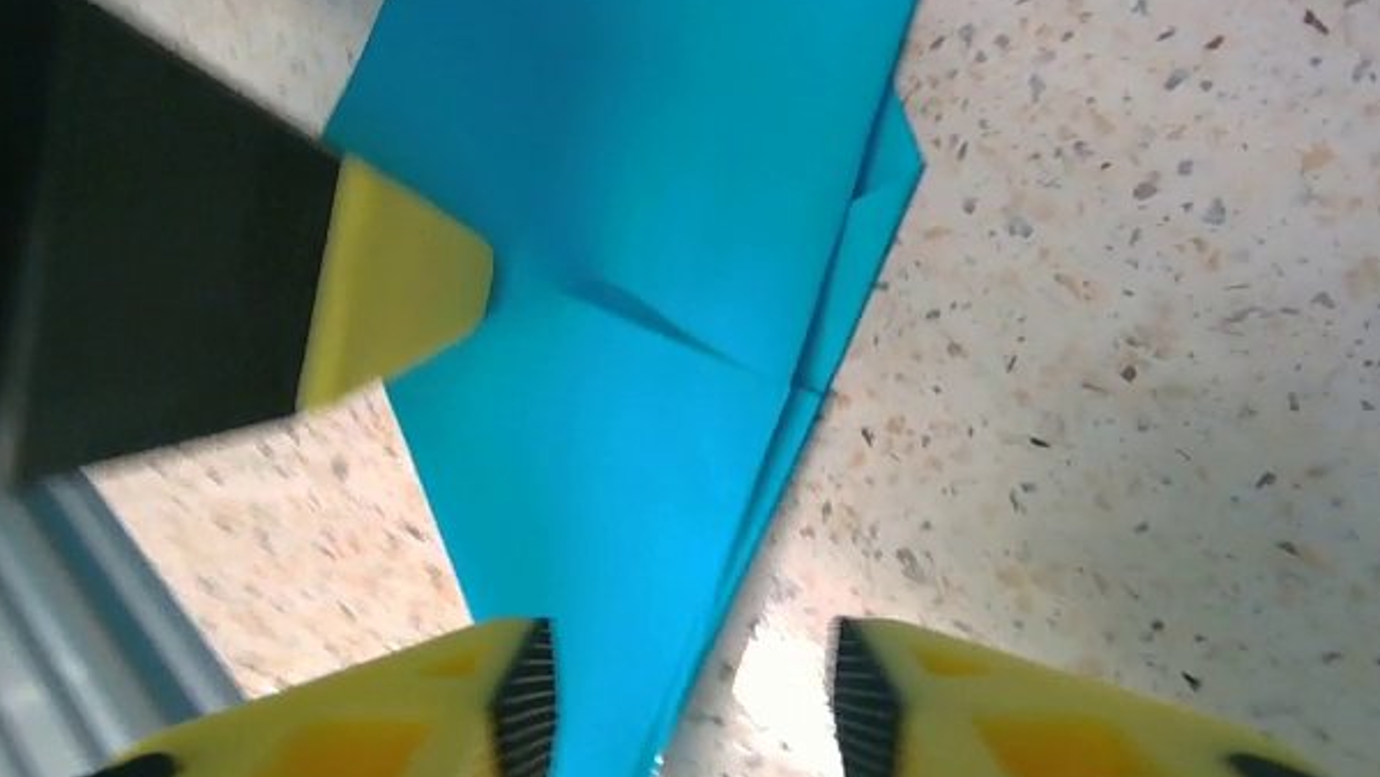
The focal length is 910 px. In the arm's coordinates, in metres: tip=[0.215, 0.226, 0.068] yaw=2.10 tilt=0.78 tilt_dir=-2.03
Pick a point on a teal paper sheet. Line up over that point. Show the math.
Teal paper sheet: at (634, 42)
Going straight down, the gripper lands at: (874, 594)
Gap right in the image ≈ -0.042 m
Gap up in the image ≈ 0.103 m
Image right, in the arm's axes = (cos(yaw), sin(yaw)) = (cos(2.10), sin(2.10)) = (-0.505, 0.863)
Image up, in the arm's axes = (-sin(yaw), cos(yaw)) = (-0.863, -0.505)
Move = gap right × image right + gap up × image up = -0.042 × (-0.505, 0.863) + 0.103 × (-0.863, -0.505) = (-0.068, -0.088) m
Target = tip + move = (0.215, 0.226) + (-0.068, -0.088) = (0.147, 0.138) m
Length of the move = √((-0.068)² + (-0.088)²) = 0.111 m
Lined up to begin with (within 0.02 m)? 0.111 ≥ 0.02, so no
